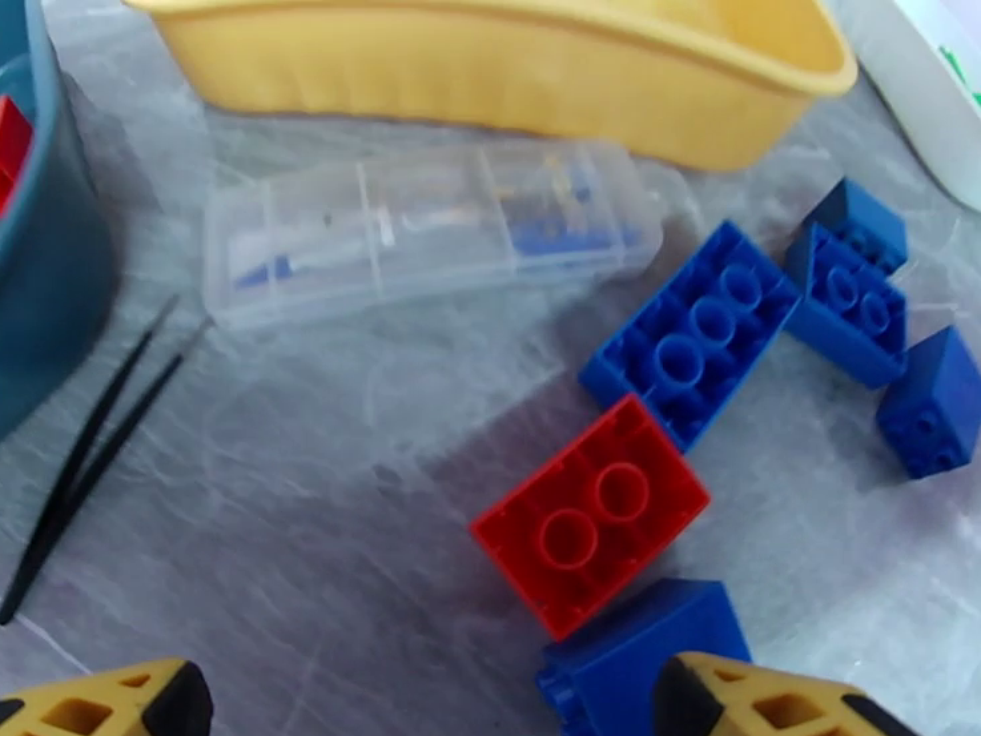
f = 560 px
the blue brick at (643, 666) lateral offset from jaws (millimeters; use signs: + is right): +40
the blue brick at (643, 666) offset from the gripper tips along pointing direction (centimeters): 0.7
